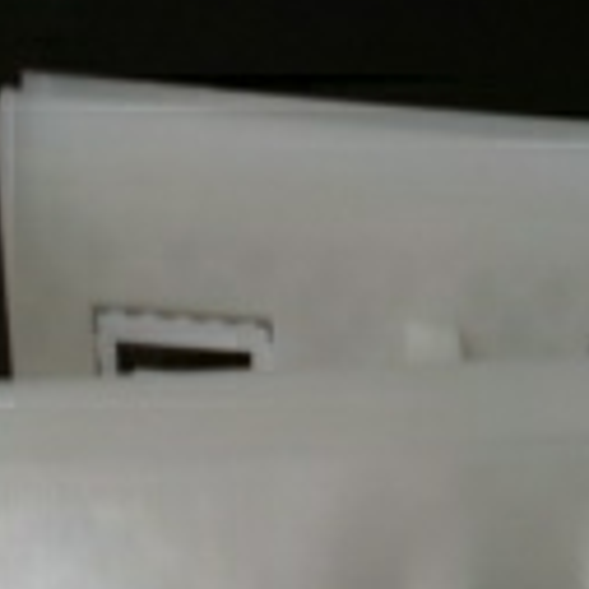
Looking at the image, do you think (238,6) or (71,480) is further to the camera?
(238,6)

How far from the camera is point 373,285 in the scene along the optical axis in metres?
0.108

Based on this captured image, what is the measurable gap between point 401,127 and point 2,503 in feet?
0.190

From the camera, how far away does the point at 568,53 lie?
110 mm

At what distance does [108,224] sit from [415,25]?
0.159ft

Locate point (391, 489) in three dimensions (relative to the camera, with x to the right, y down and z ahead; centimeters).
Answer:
(1.0, 1.1, 7.3)

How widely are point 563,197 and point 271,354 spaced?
45 millimetres

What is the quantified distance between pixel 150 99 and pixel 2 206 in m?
0.023

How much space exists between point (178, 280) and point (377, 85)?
0.035 meters

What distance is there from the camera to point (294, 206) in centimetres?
10.8

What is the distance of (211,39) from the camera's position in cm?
11.7

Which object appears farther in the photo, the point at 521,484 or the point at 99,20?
the point at 99,20

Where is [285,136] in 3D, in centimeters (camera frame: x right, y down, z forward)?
(-0.1, -1.3, 10.7)

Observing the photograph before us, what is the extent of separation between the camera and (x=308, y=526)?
75 mm

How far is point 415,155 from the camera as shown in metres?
0.105

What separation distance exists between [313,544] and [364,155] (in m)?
0.041

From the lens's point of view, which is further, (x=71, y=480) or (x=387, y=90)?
(x=387, y=90)

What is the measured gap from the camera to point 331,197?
10.7 cm

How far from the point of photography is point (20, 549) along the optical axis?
0.257ft

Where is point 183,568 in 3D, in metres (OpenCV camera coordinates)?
(-0.011, 0.016, 0.077)

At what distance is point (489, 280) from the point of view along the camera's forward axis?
0.346ft
